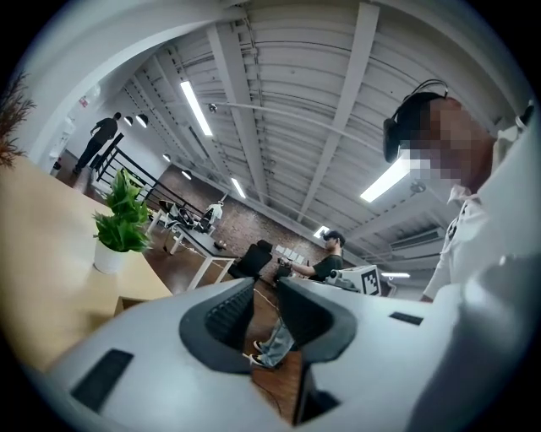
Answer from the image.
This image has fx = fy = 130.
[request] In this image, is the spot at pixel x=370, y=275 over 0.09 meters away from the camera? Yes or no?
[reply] yes
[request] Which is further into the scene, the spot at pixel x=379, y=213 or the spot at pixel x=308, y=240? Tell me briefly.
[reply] That would be the spot at pixel x=308, y=240.
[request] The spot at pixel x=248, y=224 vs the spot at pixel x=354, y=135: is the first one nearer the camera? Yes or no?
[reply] no
